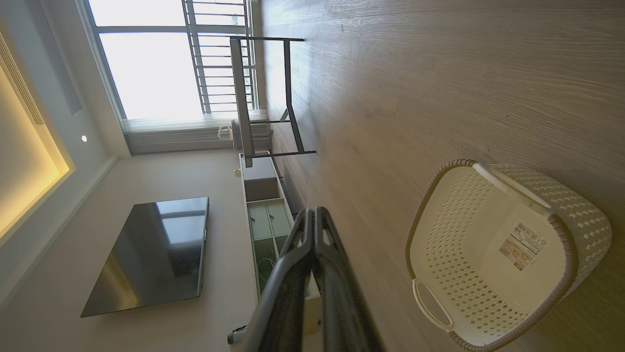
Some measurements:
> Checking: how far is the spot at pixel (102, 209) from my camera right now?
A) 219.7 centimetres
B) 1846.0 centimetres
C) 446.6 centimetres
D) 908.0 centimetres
A) 219.7 centimetres
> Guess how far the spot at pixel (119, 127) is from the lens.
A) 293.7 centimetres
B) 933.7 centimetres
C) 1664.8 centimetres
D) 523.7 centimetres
A) 293.7 centimetres
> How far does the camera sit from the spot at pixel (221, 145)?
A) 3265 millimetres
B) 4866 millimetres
A) 3265 millimetres
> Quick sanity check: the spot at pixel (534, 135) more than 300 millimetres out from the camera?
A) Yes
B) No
A) Yes
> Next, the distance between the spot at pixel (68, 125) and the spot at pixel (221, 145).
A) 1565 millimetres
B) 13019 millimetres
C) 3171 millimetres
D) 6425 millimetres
A) 1565 millimetres
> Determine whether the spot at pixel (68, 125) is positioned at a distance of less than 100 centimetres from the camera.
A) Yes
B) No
B) No
